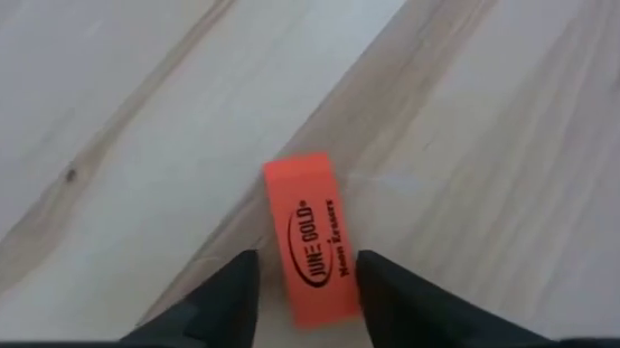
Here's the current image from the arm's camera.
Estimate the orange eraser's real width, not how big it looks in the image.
roughly 1.9cm
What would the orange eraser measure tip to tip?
roughly 4.7cm
